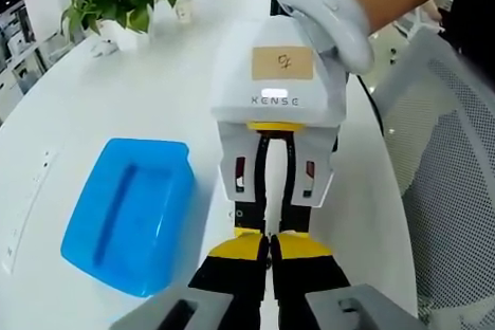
Could you check which is nearer to the camera, the tan sticker seen at (276, 62) or the blue container seen at (123, 233)?

The tan sticker.

